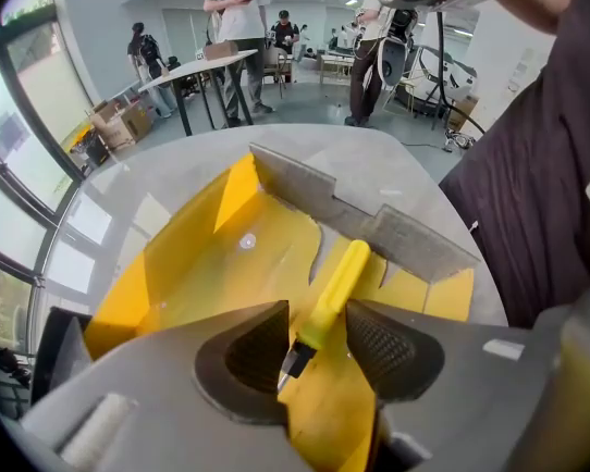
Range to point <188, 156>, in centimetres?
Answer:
20.7
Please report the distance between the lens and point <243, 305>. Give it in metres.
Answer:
0.121
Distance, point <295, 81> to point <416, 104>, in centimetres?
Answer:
220.9
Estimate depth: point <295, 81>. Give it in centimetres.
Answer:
231.5
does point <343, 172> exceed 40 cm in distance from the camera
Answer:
no
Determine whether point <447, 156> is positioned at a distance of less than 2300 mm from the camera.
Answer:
yes
